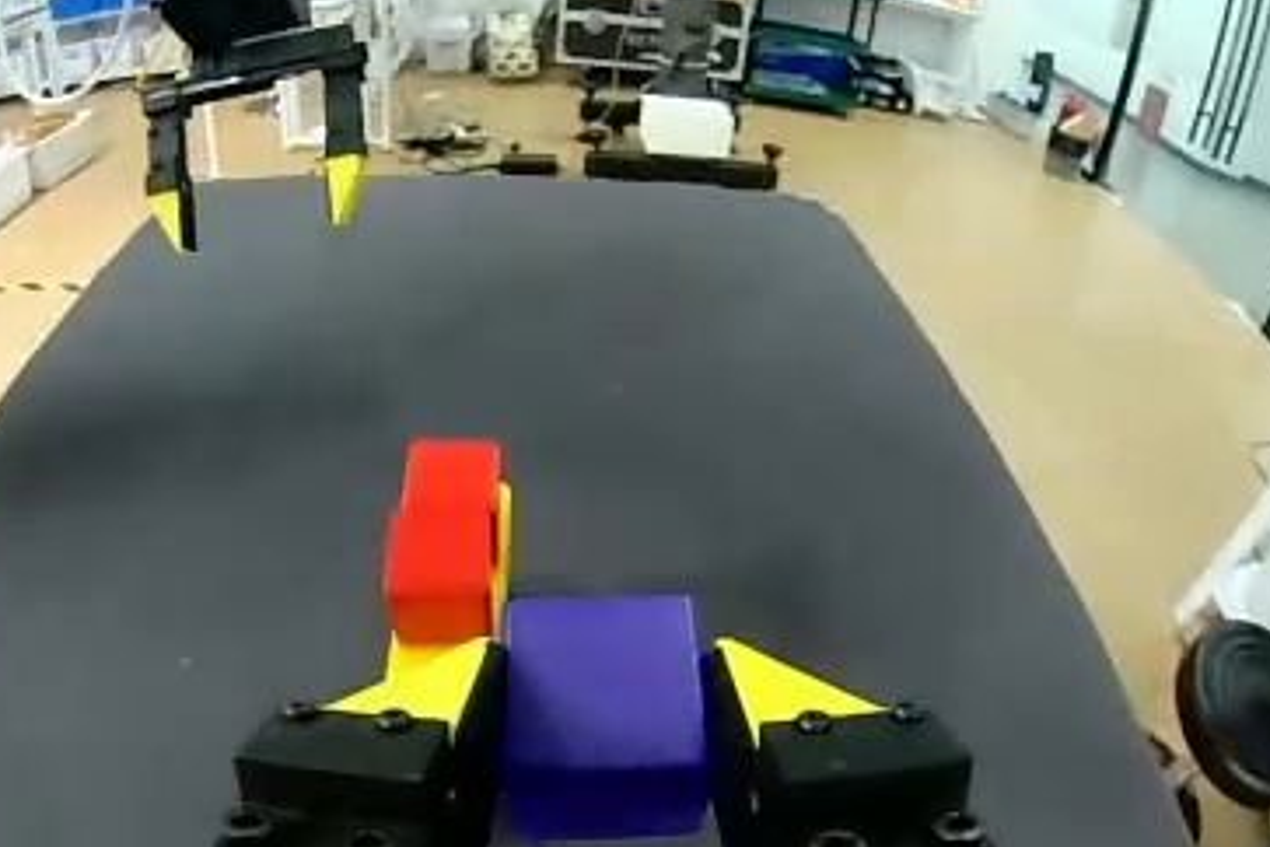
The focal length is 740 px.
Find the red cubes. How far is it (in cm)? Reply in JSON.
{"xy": [446, 537], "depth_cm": 20.6}
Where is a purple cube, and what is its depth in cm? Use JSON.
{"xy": [603, 708], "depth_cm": 9.2}
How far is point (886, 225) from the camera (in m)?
2.635
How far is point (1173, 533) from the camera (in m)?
1.456
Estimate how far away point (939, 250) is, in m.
2.516
